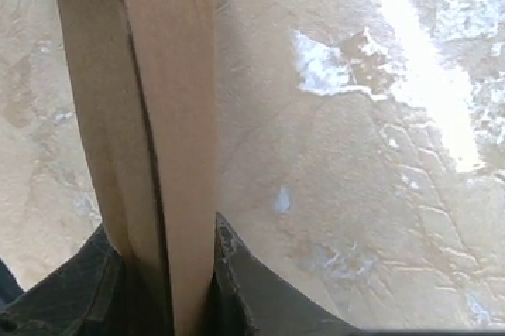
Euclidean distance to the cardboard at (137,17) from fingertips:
8cm
